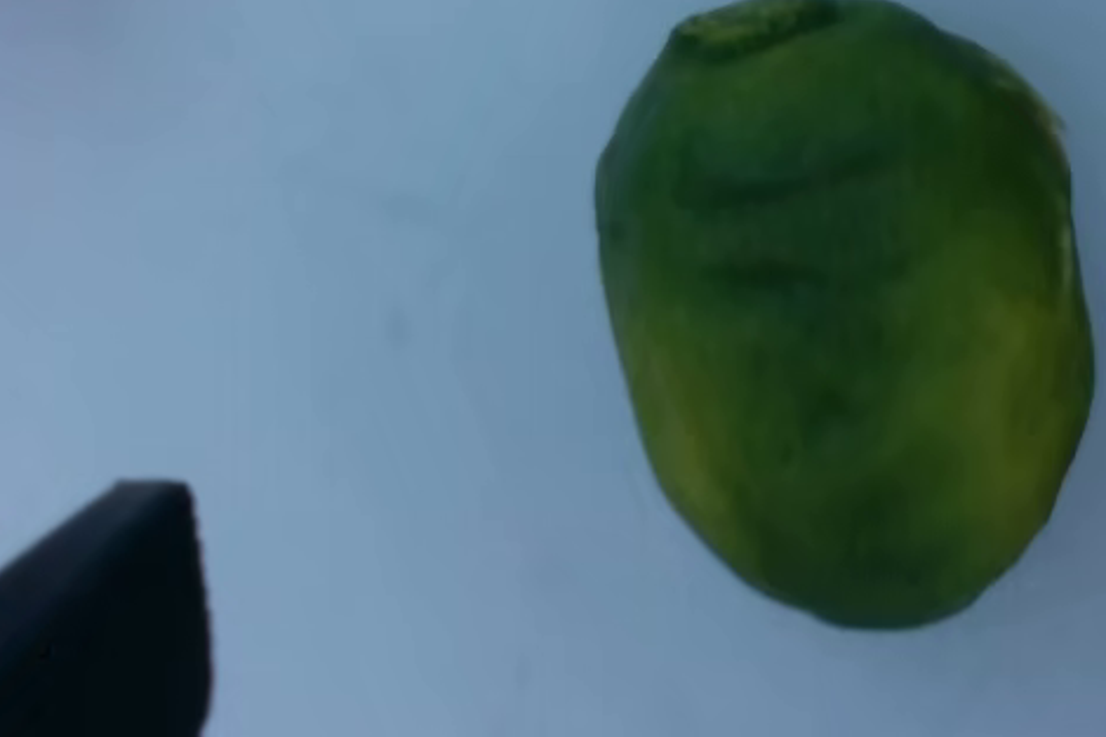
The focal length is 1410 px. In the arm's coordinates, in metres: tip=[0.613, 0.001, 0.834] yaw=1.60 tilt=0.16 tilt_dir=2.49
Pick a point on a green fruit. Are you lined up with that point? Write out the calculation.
Green fruit: at (843, 314)
Spot straight below the gripper: (626, 242)
Offset right in the image ≈ 0.028 m
Offset up in the image ≈ -0.006 m
Image right, in the arm's axes = (cos(yaw), sin(yaw)) = (cos(1.60), sin(1.60)) = (-0.029, 1.000)
Image up, in the arm's axes = (-sin(yaw), cos(yaw)) = (-1.000, -0.029)
Move = offset right × image right + offset up × image up = 0.028 × (-0.029, 1.000) + (-0.006) × (-1.000, -0.029) = (0.005, 0.028) m
Goal = tip + move = (0.613, 0.001) + (0.005, 0.028) = (0.618, 0.029) m
Distance to move = √(0.005² + 0.028²) = 0.028 m
Lined up (within 0.02 m)? 0.028 ≥ 0.02, so no
